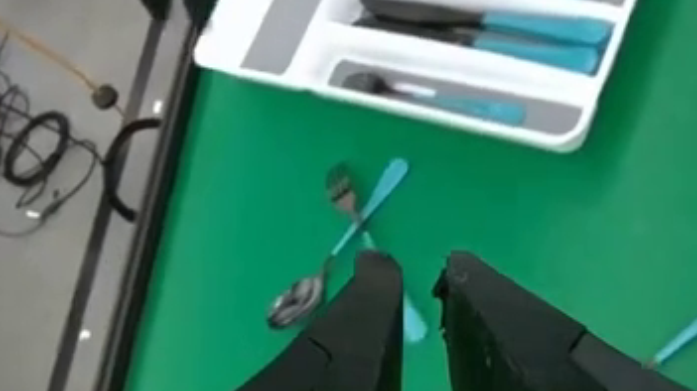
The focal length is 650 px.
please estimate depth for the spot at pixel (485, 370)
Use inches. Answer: Roughly 3in
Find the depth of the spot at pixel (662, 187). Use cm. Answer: Roughly 42cm
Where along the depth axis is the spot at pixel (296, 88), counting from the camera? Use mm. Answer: Roughly 559mm
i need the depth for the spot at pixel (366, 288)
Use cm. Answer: Roughly 9cm
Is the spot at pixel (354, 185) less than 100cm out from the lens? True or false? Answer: True
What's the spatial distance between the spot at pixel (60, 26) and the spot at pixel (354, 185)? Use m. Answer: Roughly 2.37m
